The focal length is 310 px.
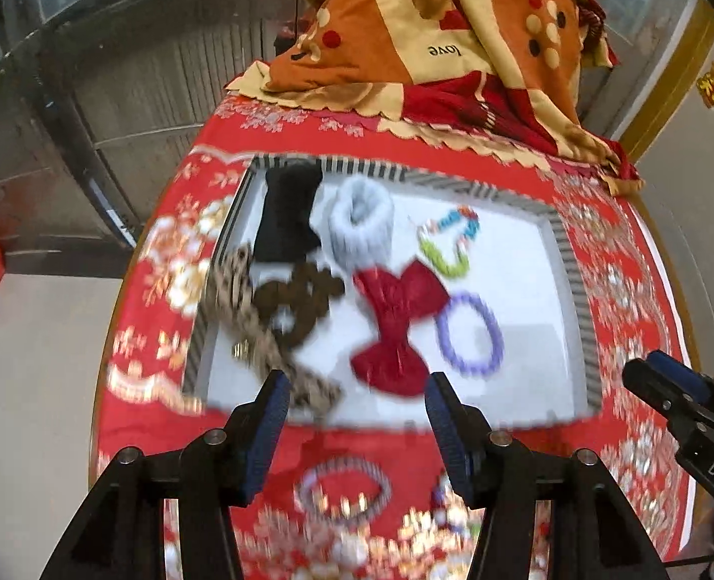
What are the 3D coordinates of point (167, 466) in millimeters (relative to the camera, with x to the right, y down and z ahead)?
(-54, 49, 65)

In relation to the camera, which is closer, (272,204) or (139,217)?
(272,204)

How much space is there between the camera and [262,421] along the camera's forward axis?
87 mm

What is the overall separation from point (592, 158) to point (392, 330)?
0.529m

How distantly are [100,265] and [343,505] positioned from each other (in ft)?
4.950

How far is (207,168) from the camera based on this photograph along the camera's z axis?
299 millimetres

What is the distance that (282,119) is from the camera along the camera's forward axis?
36.2cm

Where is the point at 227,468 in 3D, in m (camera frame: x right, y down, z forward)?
(-0.034, 0.047, 0.067)

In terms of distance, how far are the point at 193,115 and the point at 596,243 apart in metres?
0.923

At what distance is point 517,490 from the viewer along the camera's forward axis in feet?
0.180

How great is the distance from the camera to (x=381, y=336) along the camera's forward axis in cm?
21.8

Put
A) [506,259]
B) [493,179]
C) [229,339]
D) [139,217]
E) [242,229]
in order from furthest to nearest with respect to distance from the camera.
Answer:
[139,217]
[493,179]
[506,259]
[242,229]
[229,339]

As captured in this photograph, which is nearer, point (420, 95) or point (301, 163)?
point (301, 163)

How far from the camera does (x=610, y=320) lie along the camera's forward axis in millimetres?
281

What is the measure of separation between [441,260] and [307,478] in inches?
8.22

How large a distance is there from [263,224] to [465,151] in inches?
11.55

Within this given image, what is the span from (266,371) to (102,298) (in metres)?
1.334

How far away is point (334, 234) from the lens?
229 mm

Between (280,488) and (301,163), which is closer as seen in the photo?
(280,488)

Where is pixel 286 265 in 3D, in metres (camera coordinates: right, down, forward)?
(-0.057, -0.020, 0.244)

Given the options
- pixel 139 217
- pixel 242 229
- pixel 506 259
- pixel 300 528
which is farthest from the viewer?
pixel 139 217

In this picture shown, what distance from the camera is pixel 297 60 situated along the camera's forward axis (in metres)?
0.390

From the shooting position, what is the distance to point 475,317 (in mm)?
255
